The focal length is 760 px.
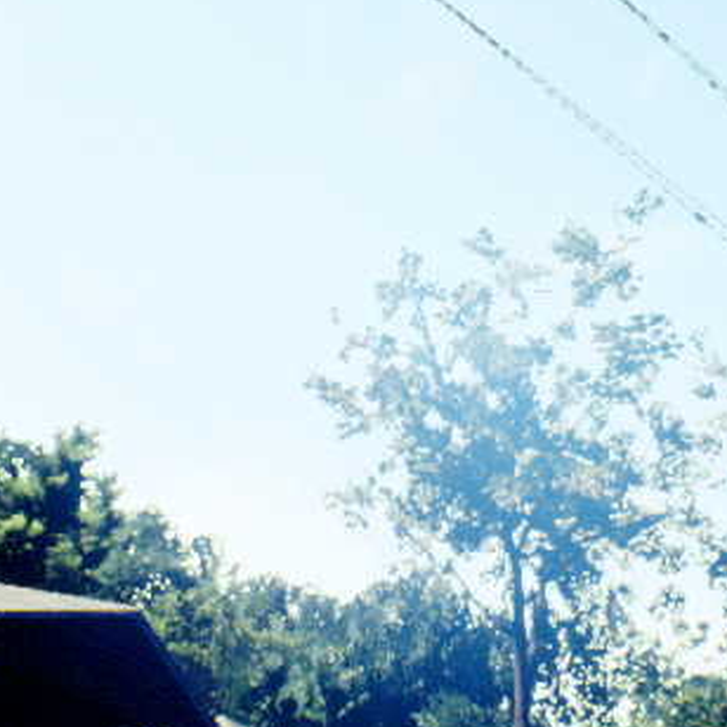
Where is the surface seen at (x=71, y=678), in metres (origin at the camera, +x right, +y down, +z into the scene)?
(-7.07, 7.64, 19.62)

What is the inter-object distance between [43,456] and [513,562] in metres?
49.6

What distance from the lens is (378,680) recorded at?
6005cm

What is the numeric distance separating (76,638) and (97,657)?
0.83 m

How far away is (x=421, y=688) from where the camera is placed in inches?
2466

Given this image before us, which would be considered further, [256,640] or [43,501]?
[256,640]

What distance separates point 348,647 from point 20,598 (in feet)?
150

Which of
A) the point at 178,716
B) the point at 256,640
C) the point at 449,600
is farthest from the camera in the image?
the point at 256,640

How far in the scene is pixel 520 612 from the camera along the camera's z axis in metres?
25.9

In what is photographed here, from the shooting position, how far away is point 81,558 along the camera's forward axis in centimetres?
6865

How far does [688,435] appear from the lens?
23.3 meters

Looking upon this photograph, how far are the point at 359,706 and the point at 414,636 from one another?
7.64 meters

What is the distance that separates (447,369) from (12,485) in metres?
44.5

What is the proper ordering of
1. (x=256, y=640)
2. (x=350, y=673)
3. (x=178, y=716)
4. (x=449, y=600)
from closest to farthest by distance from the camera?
(x=178, y=716), (x=350, y=673), (x=449, y=600), (x=256, y=640)

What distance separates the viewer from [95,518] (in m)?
70.1

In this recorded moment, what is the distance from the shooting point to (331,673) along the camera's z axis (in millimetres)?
59678

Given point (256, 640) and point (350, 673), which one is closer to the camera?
point (350, 673)

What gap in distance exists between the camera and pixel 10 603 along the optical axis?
19.3 meters

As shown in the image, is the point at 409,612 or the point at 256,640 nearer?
the point at 409,612

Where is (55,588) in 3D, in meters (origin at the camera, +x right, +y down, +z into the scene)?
(-26.38, 19.18, 68.65)

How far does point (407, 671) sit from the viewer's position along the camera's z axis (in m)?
64.0

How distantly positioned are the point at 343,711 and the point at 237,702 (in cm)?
1276

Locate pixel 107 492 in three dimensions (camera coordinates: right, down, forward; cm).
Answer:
(-2354, 1164, 7280)
